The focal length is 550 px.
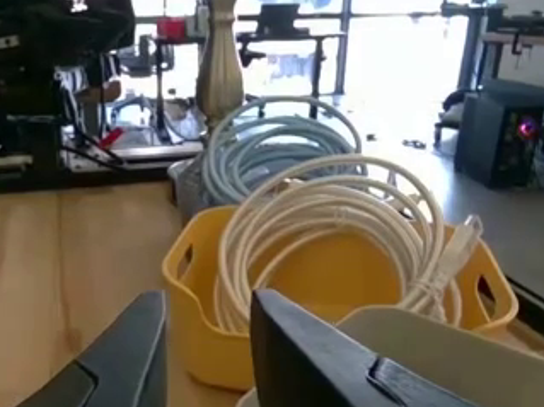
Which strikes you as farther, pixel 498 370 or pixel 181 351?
pixel 181 351

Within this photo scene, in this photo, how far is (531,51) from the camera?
3842 millimetres

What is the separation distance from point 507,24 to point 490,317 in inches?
159.68

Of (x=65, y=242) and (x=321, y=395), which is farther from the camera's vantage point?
(x=65, y=242)

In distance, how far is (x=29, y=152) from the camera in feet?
2.28

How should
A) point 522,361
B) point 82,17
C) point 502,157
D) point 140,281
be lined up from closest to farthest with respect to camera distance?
point 522,361
point 140,281
point 82,17
point 502,157

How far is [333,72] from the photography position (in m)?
4.82

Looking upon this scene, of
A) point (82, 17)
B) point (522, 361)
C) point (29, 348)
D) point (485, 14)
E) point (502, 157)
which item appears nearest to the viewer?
point (522, 361)

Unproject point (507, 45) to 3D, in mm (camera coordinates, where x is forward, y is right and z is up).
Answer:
(3904, 1464, 1007)

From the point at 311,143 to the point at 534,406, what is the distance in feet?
1.15

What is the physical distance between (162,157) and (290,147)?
28.0cm

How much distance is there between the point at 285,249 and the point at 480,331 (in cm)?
13.9

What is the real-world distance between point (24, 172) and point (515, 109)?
3298 mm

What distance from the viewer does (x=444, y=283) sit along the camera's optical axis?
33.4 cm

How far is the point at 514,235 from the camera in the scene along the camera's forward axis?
2923 millimetres

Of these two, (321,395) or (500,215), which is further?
(500,215)

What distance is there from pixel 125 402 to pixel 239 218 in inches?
13.41

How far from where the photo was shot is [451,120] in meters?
4.24

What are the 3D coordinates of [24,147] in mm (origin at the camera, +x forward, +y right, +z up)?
(712, -336, 78)

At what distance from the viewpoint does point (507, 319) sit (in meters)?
0.31

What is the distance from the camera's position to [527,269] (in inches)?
101.64

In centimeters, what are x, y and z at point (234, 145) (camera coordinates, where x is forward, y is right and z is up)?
(56.1, -4.0, 5.8)

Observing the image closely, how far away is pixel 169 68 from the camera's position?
4.01 metres
